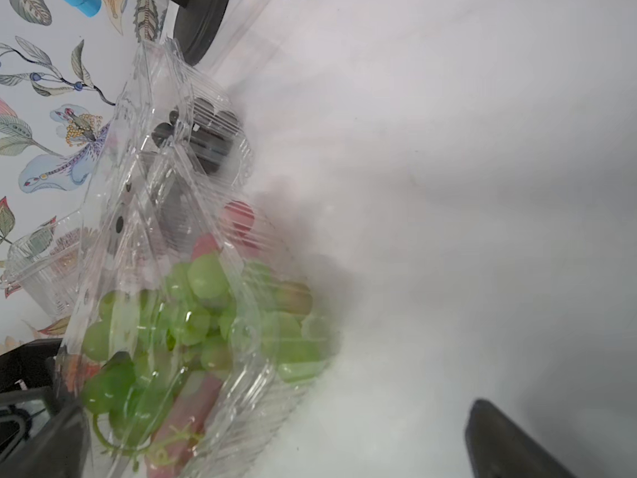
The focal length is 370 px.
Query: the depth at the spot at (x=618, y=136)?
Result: 10.3 cm.
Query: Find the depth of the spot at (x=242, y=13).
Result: 30.2 cm.
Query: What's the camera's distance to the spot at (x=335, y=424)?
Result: 15.3 cm.
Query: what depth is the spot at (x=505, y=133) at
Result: 12.3 cm.
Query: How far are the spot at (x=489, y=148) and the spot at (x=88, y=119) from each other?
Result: 60.1 cm.
